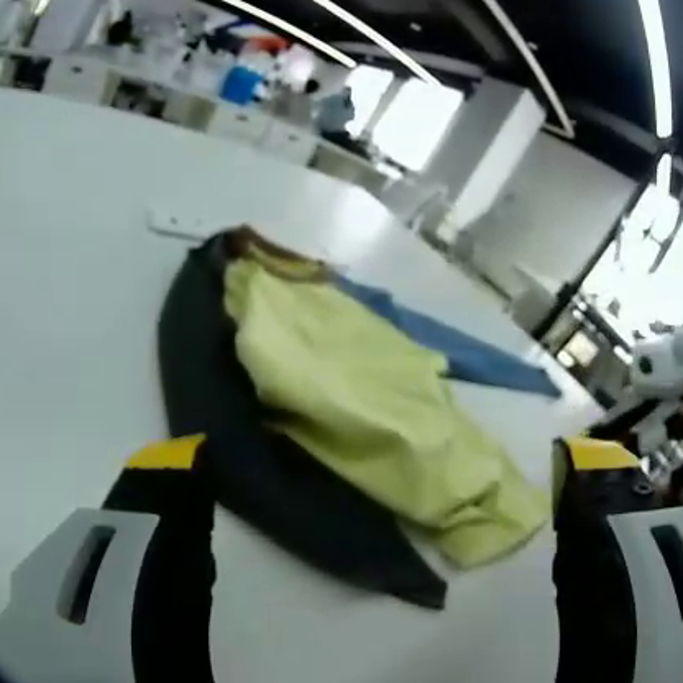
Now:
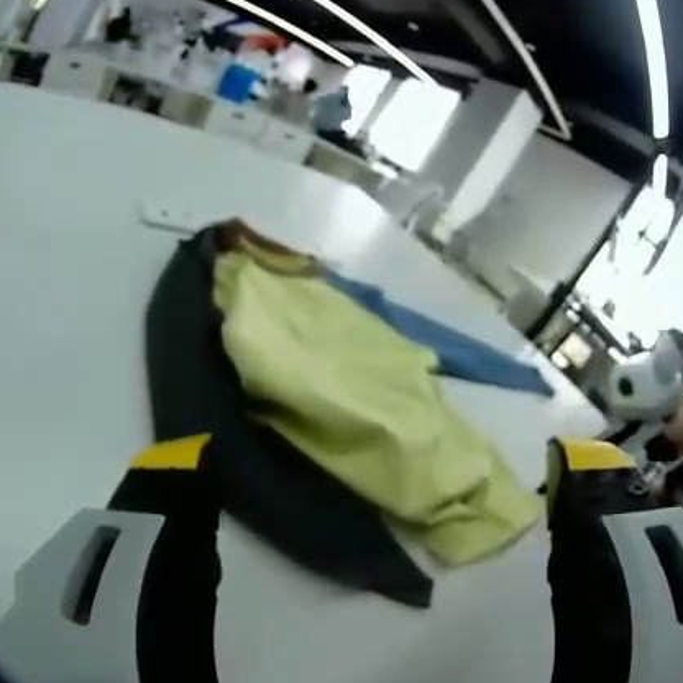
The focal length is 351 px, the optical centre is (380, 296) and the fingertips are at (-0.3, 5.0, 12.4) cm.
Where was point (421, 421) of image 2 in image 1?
[432, 425]
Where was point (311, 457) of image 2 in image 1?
[325, 464]
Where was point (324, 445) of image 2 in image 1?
[337, 452]
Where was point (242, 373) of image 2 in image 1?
[256, 383]
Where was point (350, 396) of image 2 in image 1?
[361, 402]
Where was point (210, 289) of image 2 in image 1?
[221, 298]
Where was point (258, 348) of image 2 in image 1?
[270, 356]
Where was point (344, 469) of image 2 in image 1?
[358, 475]
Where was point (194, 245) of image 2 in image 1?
[204, 253]
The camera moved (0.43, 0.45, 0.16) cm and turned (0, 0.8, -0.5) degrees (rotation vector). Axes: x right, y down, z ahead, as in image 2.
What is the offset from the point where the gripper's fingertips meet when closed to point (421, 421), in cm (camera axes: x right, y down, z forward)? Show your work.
Match in image 1: (432, 425)
Lens distortion: small
Without the rotation = (432, 425) rotated by (0, -0.8, 0.5) degrees = (426, 425)
Parallax in x = 426 − 421 = 5 px, too small to triangulate
Depth by eye ≈ 24.2 cm
Right of the camera ≈ 3.0 cm
Down from the camera ≈ 9.1 cm
Offset = (right, down, depth) − fingertips = (3.0, 9.1, 24.2) − (-0.3, 5.0, 12.4) = (3.3, 4.1, 11.8) cm
Between the fingers? no
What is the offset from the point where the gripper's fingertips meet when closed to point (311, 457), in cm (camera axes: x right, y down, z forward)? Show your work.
Match in image 1: (325, 464)
Lens distortion: too large to triangulate
Depth by eye ≈ 18.3 cm
Right of the camera ≈ -4.0 cm
Down from the camera ≈ 9.2 cm
Offset = (right, down, depth) − fingertips = (-4.0, 9.2, 18.3) − (-0.3, 5.0, 12.4) = (-3.7, 4.2, 5.9) cm
Between the fingers? no
